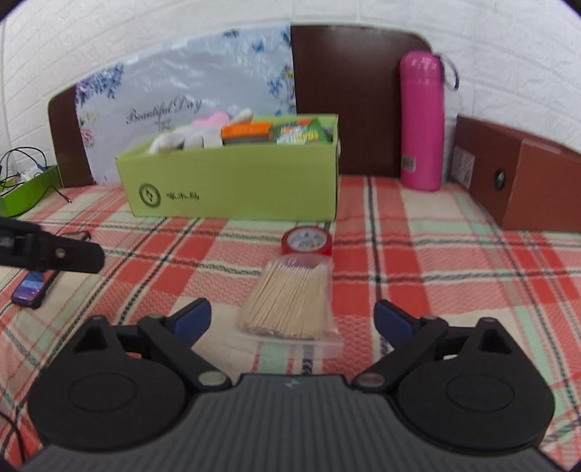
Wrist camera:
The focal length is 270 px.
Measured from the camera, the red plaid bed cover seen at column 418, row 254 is 24 centimetres away.
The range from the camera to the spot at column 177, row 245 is 27 centimetres.
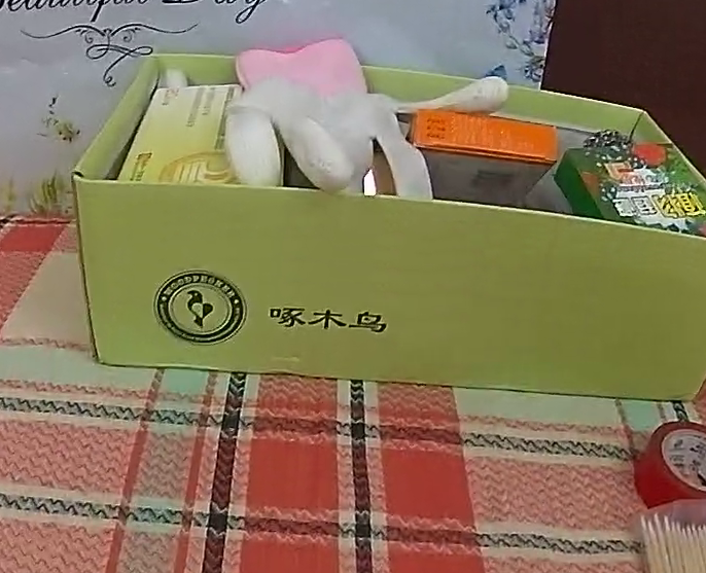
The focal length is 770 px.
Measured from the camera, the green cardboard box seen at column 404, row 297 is 30 centimetres away.
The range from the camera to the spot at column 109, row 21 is 39 centimetres.
